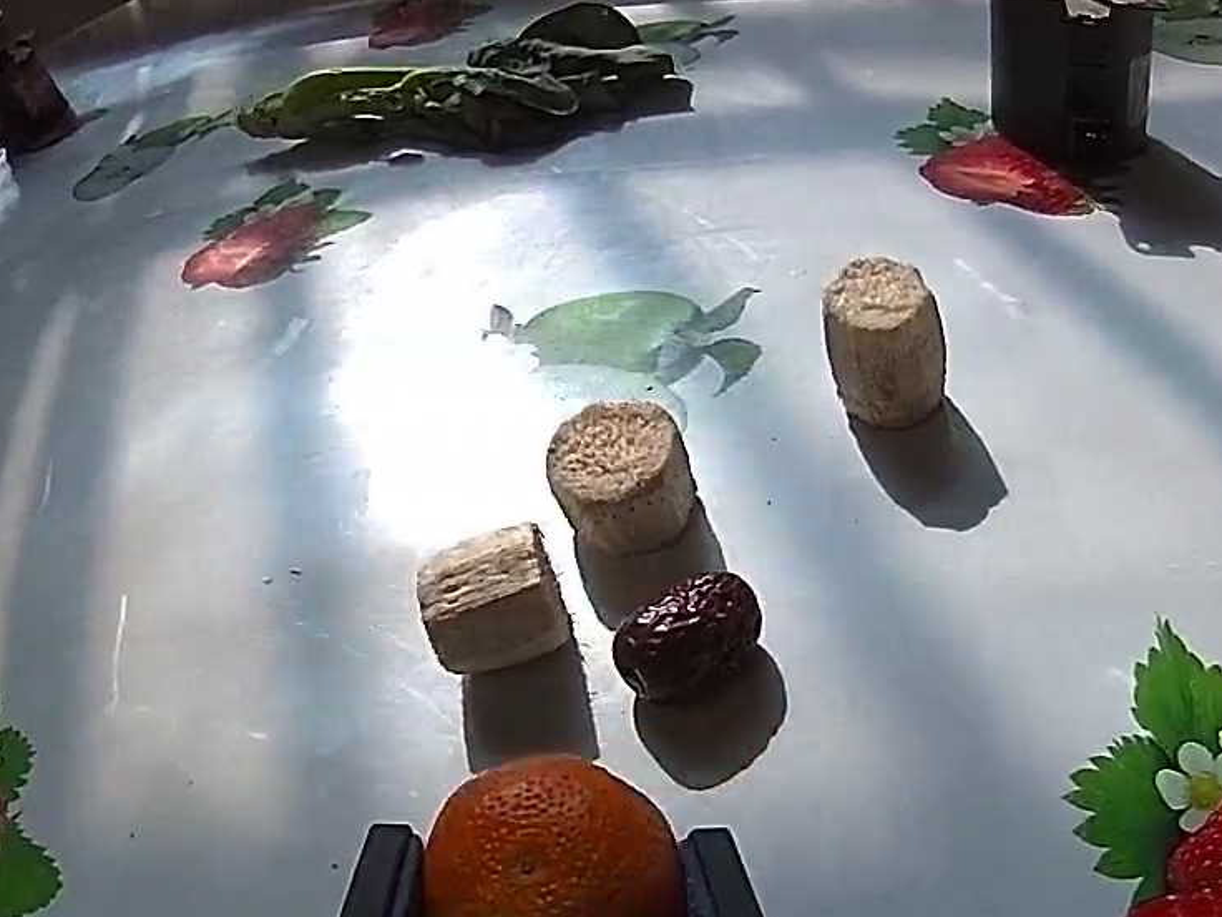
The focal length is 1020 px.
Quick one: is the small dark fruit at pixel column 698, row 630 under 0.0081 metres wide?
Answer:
No.
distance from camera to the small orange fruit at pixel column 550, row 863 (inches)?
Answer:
I'd estimate 4.1 inches.
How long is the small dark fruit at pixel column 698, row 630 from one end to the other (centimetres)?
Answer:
It measures roughly 2.7 centimetres.
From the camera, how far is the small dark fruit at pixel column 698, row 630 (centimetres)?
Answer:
17.0 centimetres from the camera.
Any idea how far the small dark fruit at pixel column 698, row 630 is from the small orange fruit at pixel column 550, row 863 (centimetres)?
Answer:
Estimated: 7.4 centimetres.
